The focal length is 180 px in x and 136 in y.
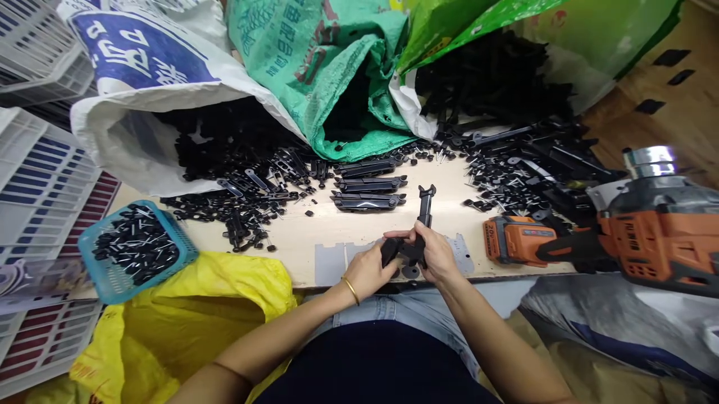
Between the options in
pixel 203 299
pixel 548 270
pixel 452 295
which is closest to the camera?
pixel 452 295

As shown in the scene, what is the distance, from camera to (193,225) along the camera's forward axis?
1.457 ft

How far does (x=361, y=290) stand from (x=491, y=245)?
10.70 inches

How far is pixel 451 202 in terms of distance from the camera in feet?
1.316

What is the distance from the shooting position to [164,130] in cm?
51.7

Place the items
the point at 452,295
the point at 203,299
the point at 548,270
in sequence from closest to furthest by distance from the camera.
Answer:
the point at 452,295 < the point at 548,270 < the point at 203,299

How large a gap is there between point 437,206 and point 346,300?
0.305m

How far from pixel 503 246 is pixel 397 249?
197 mm

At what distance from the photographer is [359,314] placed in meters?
0.311

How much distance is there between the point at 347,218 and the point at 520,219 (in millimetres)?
331

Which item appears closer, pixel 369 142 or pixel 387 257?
pixel 387 257

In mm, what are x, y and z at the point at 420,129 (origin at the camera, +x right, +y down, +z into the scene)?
(150, -235, 418)

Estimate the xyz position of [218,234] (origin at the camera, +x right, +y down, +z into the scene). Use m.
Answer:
(-0.337, 0.096, 0.426)

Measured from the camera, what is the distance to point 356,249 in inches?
14.94

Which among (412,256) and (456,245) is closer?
(412,256)

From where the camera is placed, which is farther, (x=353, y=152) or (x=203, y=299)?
(x=203, y=299)

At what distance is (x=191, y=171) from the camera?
476 millimetres

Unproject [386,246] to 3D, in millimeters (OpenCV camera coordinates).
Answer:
(45, 86, 274)

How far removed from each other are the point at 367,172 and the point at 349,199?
0.097m

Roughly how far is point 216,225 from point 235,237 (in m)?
0.088

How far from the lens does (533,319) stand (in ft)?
2.296

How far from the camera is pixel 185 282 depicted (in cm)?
38.6

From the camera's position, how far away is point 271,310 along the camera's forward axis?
0.324m
